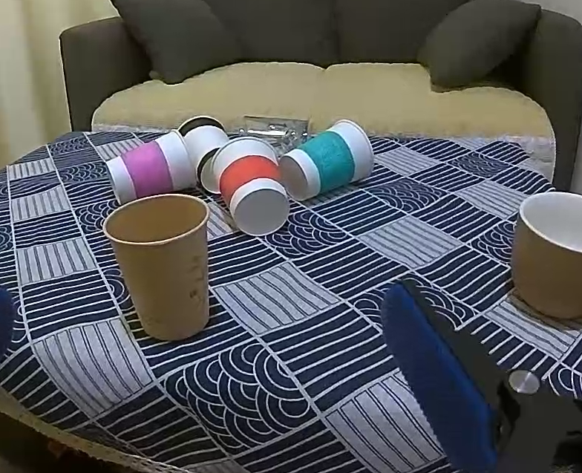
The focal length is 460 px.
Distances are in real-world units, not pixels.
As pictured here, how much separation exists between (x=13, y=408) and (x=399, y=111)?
881mm

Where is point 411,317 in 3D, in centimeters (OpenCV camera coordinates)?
(2.9, 2.0, 10.6)

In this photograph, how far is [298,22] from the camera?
1362mm

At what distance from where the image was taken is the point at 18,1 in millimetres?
1022

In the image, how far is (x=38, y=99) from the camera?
1.191m

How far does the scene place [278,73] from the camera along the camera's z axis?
122.6 centimetres

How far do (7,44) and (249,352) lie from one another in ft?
3.992

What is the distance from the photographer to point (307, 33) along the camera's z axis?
1.375 m

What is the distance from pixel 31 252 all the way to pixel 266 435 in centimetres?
29.5

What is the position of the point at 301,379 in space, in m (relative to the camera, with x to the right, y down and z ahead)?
(0.009, 0.089, 0.275)

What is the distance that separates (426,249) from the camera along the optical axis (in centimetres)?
41.1

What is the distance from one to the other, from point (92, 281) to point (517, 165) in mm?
543

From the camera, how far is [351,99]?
1011 mm

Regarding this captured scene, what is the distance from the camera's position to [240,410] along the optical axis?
275 mm

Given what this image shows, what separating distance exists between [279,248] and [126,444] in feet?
0.716

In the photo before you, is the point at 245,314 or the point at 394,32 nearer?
the point at 245,314

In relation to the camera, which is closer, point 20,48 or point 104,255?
point 104,255

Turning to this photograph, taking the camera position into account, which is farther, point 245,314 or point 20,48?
point 20,48

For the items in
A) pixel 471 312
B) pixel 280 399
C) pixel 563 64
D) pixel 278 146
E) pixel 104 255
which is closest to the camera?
pixel 280 399

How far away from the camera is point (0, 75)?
1.021m

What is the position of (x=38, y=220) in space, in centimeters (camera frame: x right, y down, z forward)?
(-28.4, -1.1, 46.4)

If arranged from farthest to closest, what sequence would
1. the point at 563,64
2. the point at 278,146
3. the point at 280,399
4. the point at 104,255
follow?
the point at 563,64 → the point at 278,146 → the point at 104,255 → the point at 280,399

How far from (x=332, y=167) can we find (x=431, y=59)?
0.773 metres
